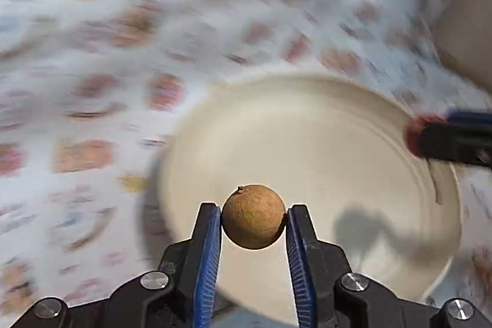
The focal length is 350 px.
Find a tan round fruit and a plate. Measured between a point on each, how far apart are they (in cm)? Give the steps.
Tan round fruit: at (252, 212), depth ≈ 11.1 cm
Plate: at (325, 142), depth ≈ 25.0 cm
Gap in the image plane ≈ 5.6 cm
Depth gap = 25.0 - 11.1 = 13.9 cm
Total distance = √(gap in the image plane² + depth gap²) = √(5.6² + 13.9²) = 15.0 cm
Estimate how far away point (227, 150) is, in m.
0.239
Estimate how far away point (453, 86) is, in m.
0.351
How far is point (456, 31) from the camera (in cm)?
37.9
